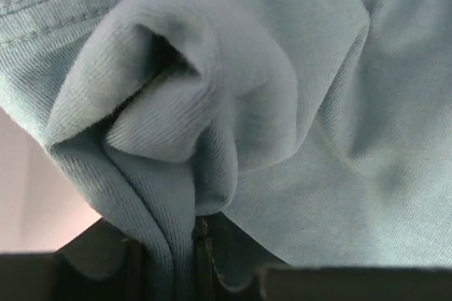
Operator: From the wrist camera view, how far is the cloth at pixel 207,47 from the fingertips?
Options: 8 centimetres | 5 centimetres
Robot: 8 centimetres
